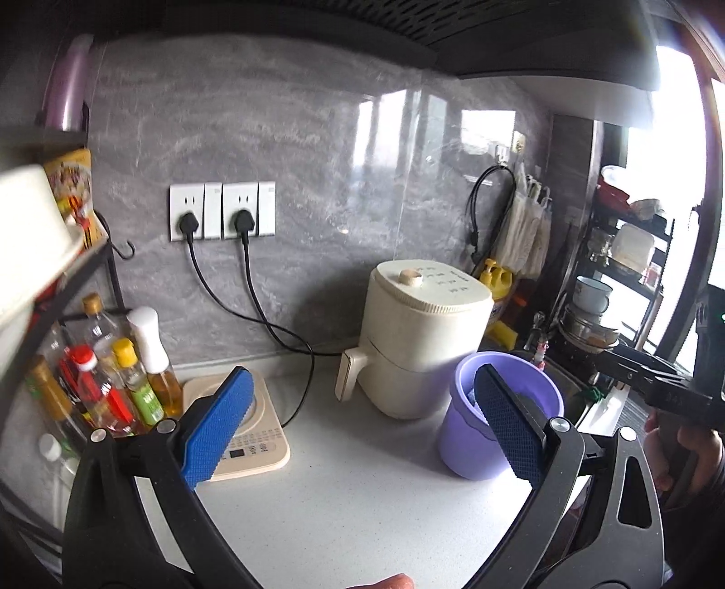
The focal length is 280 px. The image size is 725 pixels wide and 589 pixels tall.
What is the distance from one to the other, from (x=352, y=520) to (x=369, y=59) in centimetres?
74.8

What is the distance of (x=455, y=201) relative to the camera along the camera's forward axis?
2.004 ft

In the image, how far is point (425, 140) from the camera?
0.504 metres

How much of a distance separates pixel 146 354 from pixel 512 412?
48.1 centimetres

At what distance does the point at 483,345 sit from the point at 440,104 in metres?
0.636

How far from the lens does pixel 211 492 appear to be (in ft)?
0.958

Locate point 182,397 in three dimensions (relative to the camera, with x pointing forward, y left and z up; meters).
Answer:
(0.422, 0.339, -0.202)

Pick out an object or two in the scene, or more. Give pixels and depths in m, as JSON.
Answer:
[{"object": "counter", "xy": [354, 499], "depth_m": 0.334}]

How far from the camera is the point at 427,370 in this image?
0.432 meters

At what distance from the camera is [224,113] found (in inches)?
12.66

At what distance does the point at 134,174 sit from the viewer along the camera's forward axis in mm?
288

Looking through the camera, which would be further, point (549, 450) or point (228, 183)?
point (228, 183)

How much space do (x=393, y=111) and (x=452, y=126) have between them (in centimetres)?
16.0

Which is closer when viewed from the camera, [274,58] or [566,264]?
[274,58]

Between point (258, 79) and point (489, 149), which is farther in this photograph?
point (489, 149)

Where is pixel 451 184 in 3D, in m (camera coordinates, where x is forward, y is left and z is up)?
(0.584, -0.206, 0.244)

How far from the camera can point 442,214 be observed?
609mm

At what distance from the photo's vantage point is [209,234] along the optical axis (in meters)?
0.387
